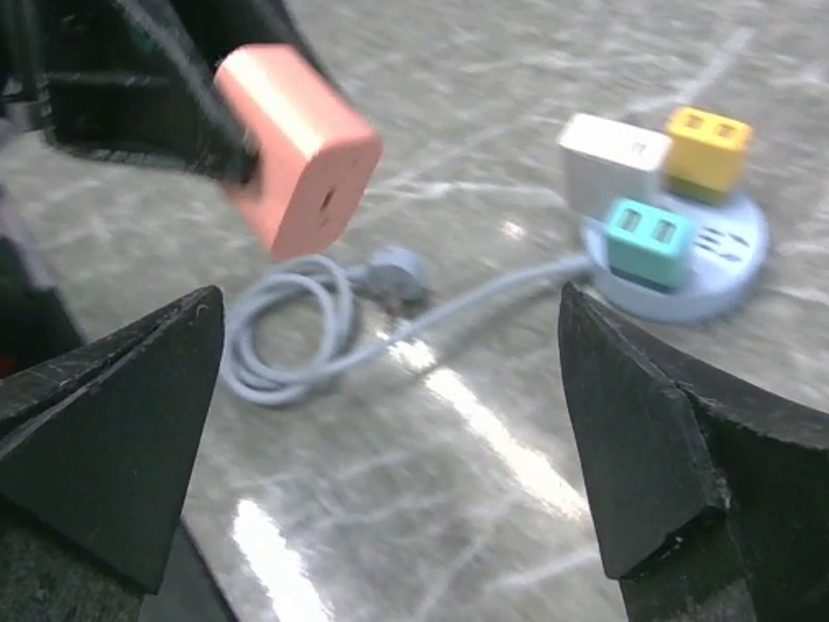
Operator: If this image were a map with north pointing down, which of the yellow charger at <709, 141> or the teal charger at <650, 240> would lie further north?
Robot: the teal charger
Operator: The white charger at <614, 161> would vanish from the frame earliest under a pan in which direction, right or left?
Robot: left
